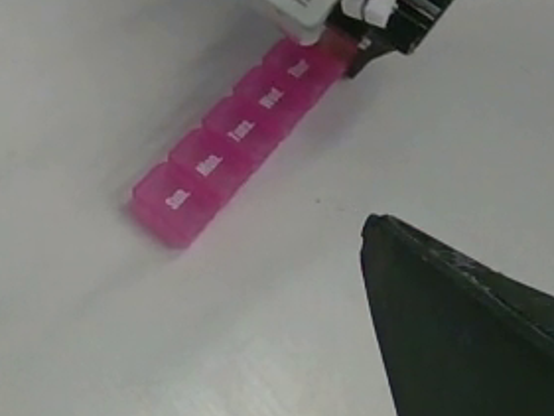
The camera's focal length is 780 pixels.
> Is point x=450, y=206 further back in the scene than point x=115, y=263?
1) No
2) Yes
2)
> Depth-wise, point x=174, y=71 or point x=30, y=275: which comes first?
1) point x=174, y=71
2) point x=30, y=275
2)
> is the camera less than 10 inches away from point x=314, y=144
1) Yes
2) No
2)
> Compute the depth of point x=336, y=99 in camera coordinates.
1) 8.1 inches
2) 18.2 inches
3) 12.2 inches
2)
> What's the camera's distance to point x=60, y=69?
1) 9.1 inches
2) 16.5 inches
2)
